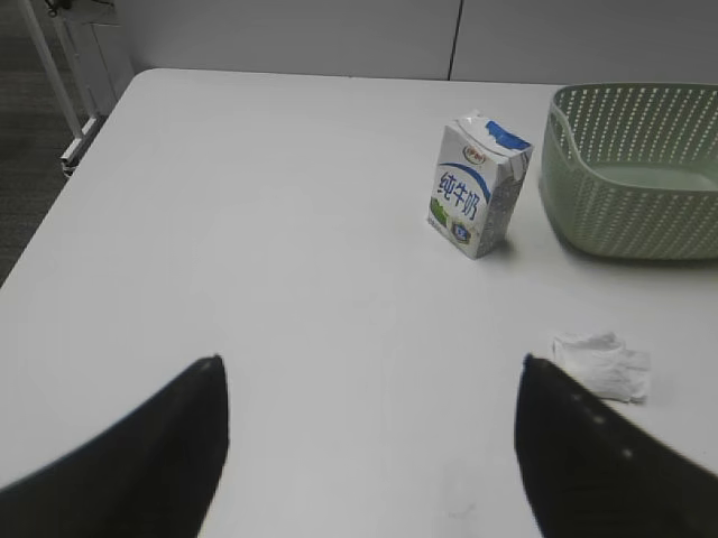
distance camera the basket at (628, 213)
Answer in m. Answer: The depth is 0.430 m.
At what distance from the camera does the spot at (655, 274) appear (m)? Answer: Roughly 0.478 m.
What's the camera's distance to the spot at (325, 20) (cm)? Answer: 65.4 cm from the camera.
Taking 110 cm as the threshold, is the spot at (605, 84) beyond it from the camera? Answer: no
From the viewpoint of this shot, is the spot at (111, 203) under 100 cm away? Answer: yes
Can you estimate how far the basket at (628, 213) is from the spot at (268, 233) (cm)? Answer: 29.8 cm
